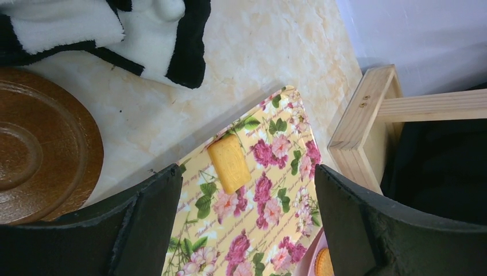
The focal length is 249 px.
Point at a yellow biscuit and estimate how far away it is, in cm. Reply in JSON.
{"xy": [228, 162], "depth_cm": 25.7}
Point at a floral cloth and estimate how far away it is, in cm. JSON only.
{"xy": [270, 201], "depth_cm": 31.0}
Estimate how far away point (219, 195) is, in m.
0.26
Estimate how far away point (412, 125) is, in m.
0.54
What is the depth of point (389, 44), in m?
0.48
